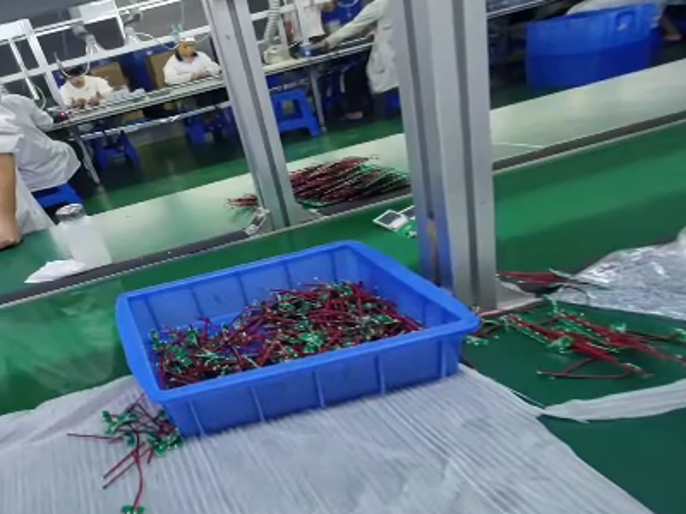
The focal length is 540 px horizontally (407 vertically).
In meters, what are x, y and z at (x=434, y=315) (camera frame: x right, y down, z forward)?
(0.063, 0.059, 0.480)

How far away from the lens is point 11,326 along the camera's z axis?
1.03 m

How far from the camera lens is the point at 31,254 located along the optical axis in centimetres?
91.0

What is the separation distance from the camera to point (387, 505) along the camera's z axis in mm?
357

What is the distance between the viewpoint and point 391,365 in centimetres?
44.0

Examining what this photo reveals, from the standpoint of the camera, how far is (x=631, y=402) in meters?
0.44

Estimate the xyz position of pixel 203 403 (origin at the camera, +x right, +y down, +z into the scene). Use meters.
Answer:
(-0.095, 0.143, 0.393)

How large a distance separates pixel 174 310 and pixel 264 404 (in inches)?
6.18

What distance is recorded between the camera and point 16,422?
0.40 metres

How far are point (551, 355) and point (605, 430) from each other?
83mm

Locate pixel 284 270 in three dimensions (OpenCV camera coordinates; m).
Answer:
(-0.054, 0.018, 0.545)

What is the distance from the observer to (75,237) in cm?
70.8

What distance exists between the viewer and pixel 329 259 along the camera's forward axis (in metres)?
0.56

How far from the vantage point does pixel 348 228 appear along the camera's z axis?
83.6 cm

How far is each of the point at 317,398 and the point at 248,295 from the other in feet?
0.50
